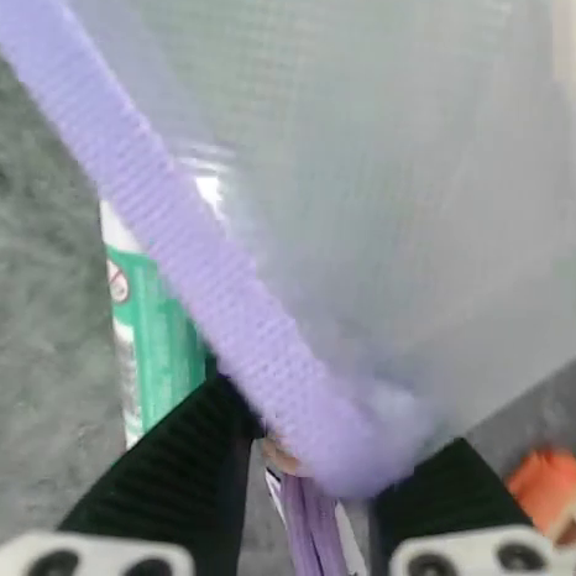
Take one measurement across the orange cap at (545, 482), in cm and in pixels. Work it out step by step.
True size ≈ 1.7 cm
Endpoints: (522, 461), (569, 504)
Size in pixels = √((569 − 522)² + (504 − 461)²) = 64 px
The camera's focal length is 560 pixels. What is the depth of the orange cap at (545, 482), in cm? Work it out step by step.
Distance = focal length × true size / size in pixels = 560 × 1.7 / 64 = 14.9 cm
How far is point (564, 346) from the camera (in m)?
0.148
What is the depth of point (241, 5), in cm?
10.8
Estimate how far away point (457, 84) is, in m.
0.117
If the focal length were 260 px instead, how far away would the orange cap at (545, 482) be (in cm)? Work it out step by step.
Distance = focal length × true size / size in pixels = 260 × 1.7 / 64 = 6.9 cm
